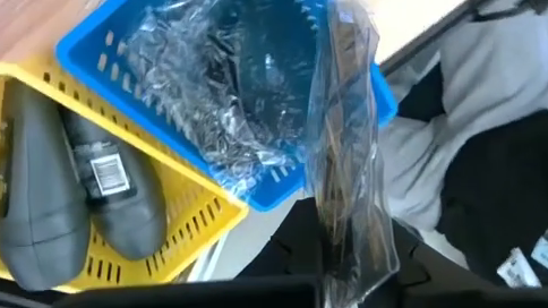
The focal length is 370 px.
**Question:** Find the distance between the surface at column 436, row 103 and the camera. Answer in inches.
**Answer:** About 28.0 inches.

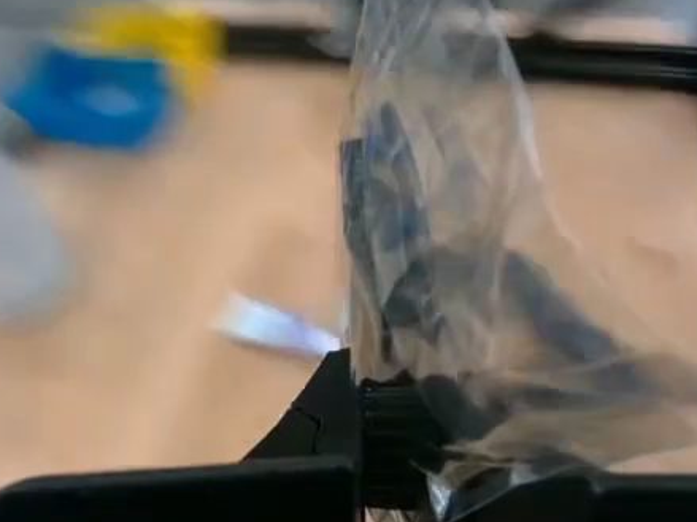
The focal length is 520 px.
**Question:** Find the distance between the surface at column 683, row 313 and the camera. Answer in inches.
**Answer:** About 15.7 inches.

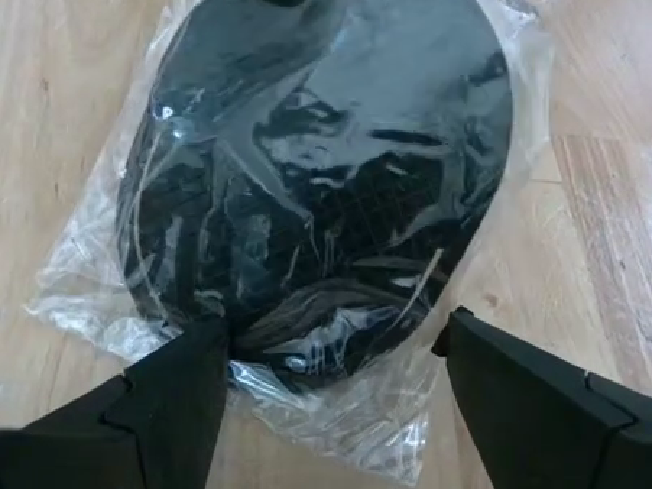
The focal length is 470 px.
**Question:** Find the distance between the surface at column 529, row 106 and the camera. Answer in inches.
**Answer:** About 6.7 inches.

